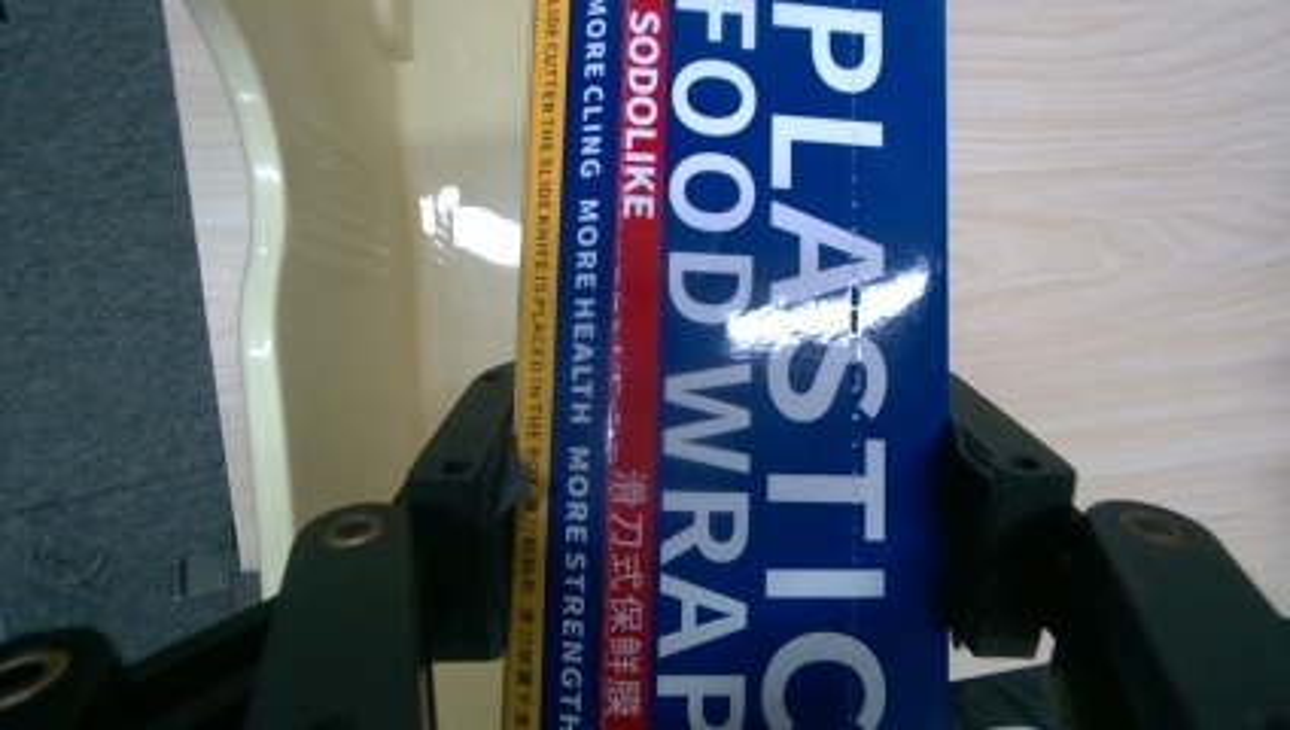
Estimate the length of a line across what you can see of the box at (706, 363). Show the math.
Actual size ≈ 5.4 cm
Edges: (521, 363), (944, 363)
Size in the image = 944 - 521 = 423 px
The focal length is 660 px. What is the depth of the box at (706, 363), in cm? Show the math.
Distance from the camera = focal length · actual size / size in the image = 660 · 5.4 / 423 = 8.4 cm
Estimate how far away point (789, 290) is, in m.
0.084
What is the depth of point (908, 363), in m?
0.085
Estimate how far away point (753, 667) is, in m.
0.080
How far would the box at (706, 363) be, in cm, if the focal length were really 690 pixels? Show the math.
Distance from the camera = focal length · actual size / size in the image = 690 · 5.4 / 423 = 8.8 cm
